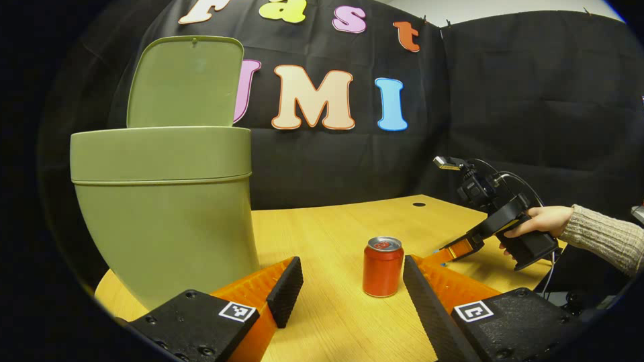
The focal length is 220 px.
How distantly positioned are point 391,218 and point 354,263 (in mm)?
309

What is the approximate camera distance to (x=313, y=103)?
756 millimetres

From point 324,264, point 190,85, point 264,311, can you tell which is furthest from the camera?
point 324,264

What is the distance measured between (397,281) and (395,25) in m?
1.233

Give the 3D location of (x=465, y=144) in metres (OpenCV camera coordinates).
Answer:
(0.642, -0.179, 0.781)

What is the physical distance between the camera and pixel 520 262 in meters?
0.190

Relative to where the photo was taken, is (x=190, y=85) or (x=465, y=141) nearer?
(x=190, y=85)

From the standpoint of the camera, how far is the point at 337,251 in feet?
1.426

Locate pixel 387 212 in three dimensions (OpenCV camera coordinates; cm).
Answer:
(22.7, 12.9, 71.1)

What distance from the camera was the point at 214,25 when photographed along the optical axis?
1.840ft

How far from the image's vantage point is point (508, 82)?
1.792 feet

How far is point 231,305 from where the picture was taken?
2.93 inches

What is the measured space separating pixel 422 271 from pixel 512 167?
36.27 inches

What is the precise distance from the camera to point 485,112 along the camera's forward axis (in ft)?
2.217

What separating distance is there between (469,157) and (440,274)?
91.4 centimetres

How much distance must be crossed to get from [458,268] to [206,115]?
0.521 meters

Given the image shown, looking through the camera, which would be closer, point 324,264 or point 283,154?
point 324,264

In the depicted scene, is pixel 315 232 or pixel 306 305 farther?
pixel 315 232

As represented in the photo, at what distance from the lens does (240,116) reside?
680 mm

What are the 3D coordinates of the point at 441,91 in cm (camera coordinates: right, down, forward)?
(56.5, -49.0, 81.5)

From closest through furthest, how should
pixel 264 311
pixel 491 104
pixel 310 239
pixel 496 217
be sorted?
pixel 264 311, pixel 496 217, pixel 310 239, pixel 491 104

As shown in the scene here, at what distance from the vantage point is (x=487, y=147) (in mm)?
707

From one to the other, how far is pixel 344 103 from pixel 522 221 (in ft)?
2.490
